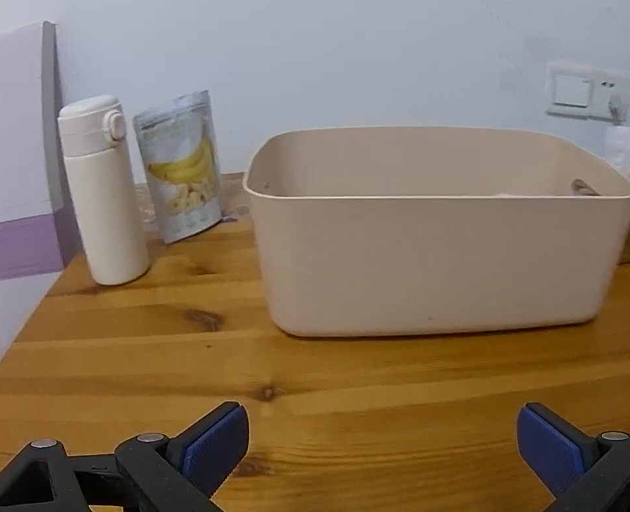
distance the round pine-plank worktop seen at (386, 380) and the white flip-lid flask seen at (103, 190)
I need it in centimeters. Number only. 30.2
Camera distance of pixel (331, 337)? I need it in centimeters. Number only. 37.0
Please tell me the depth of the silver banana-chip pouch seen at (181, 165) as seen from the camera. I need it in centimeters. Number only. 53.2
Looking at this photo, is pixel (383, 313) farther from the camera than the white flip-lid flask seen at (103, 190)? No.
How far does the camera sit from pixel (415, 65)? I need it in centimeters. Number only. 69.9
Give me the range from the camera to the beige plastic storage bin seen at (432, 250). I need it in centimeters. Number only. 31.0
